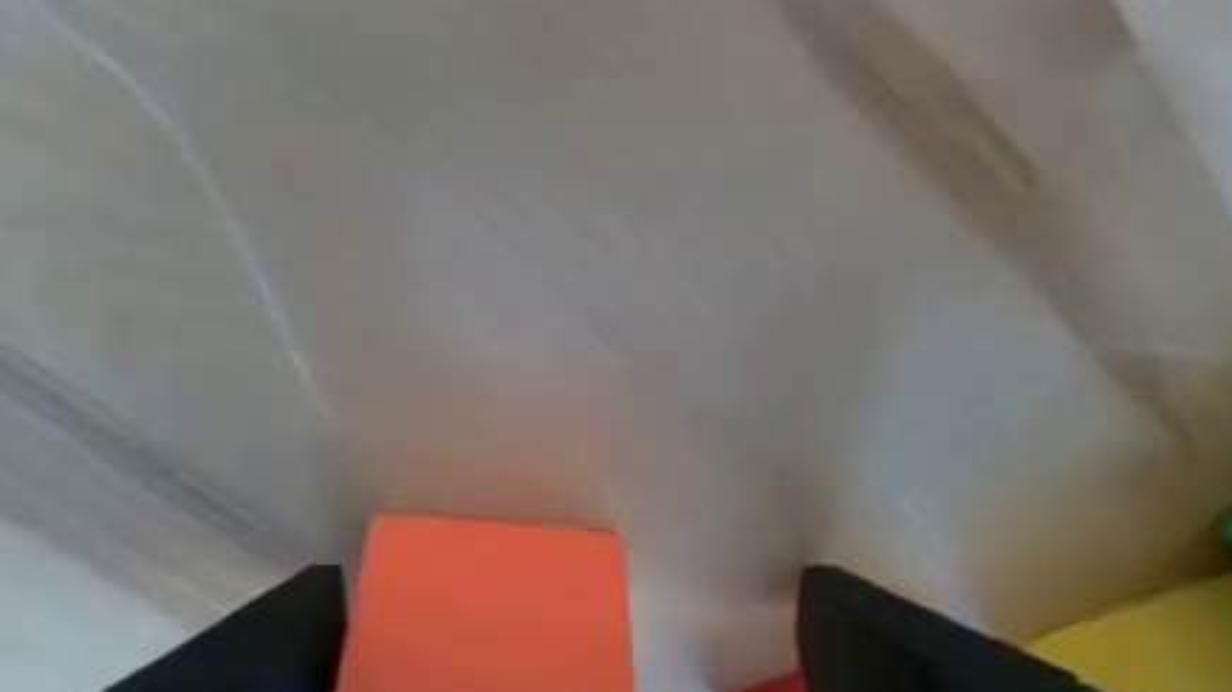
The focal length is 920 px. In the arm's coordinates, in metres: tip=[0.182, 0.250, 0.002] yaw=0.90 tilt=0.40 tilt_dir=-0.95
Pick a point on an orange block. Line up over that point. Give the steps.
Orange block: at (484, 648)
Spot straight below the gripper: (583, 601)
Error right in the picture ≈ -0.010 m
Error up in the picture ≈ 0.009 m (as if seen from straight overhead; perspective puts the point's pixel below the landing spot)
Picture right, in the arm's axes = (cos(yaw), sin(yaw)) = (cos(0.90), sin(0.90)) = (0.622, 0.783)
Picture up, in the arm's axes = (-sin(yaw), cos(yaw)) = (-0.783, 0.622)
Move = error right * picture right + error up * picture up = -0.010 * (0.622, 0.783) + 0.009 * (-0.783, 0.622) = (-0.013, -0.002) m
Target = tip + move = (0.182, 0.250) + (-0.013, -0.002) = (0.169, 0.248) m
Length of the move = sqrt((-0.013)^2 + (-0.002)^2) = 0.013 m
Lined up before moving (within 0.02 m)? 0.013 < 0.02, so yes
